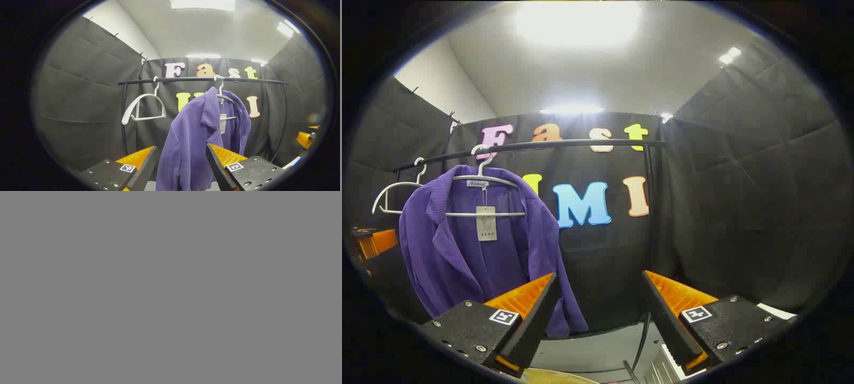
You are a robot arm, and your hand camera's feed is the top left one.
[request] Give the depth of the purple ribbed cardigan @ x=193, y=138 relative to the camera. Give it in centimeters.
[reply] 22.9
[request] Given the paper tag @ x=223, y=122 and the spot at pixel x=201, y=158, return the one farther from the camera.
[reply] paper tag @ x=223, y=122
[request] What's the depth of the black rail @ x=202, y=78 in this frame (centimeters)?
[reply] 37.5
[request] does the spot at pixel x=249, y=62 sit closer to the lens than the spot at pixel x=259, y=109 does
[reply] No.
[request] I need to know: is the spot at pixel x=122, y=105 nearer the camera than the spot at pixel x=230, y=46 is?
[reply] Yes.
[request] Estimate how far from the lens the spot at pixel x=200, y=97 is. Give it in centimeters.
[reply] 27.8
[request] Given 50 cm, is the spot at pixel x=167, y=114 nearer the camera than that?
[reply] No.
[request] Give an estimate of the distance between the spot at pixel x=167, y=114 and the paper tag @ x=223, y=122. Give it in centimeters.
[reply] 78.9
